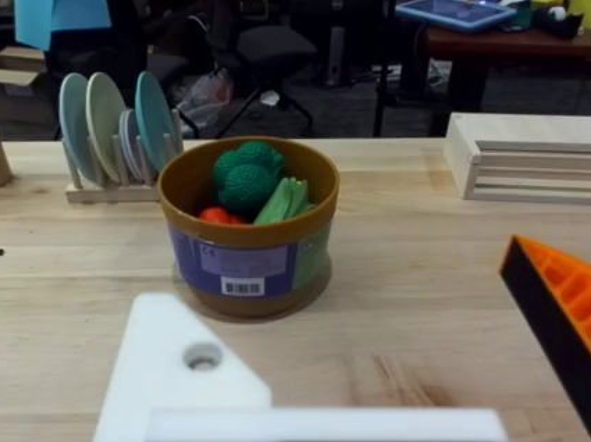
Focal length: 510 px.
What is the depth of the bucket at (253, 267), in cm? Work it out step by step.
True span ≈ 11.8 cm
Edge pixels: (168, 227), (330, 227)
Span in pixels = 330 - 168 = 162 px
Distance = focal length * true span / span in pixels = 510 * 11.8 / 162 = 37.1 cm
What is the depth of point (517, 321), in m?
0.40
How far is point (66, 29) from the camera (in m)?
1.83
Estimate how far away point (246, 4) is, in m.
2.73
